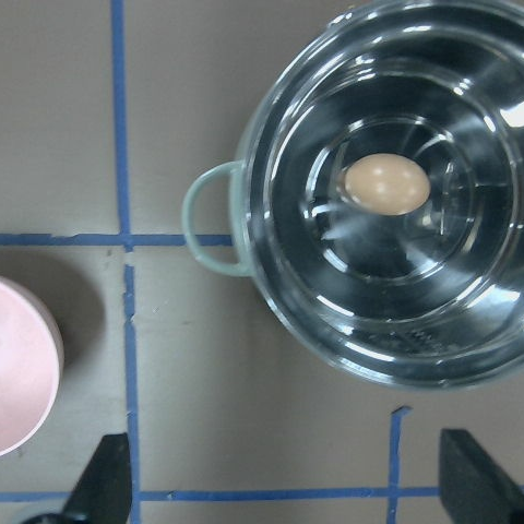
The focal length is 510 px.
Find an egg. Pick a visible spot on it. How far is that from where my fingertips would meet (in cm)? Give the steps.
Where the fingertips would meet: pixel (281, 445), depth ≈ 16.0 cm
Egg: pixel (388, 185), depth ≈ 40.2 cm
Ahead = object depth - fingertip depth = 40.2 - 16.0 = 24.2 cm
Right of the fingertips ≈ 10.3 cm
Down from the fingertips ≈ -11.9 cm
Distance = sqrt(ahead^2 + right^2 + down^2) = sqrt(24.2^2 + 10.3^2 + (-11.9)^2) = 28.9 cm
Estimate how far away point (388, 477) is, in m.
0.492
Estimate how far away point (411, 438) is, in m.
0.487
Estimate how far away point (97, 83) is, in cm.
43.6
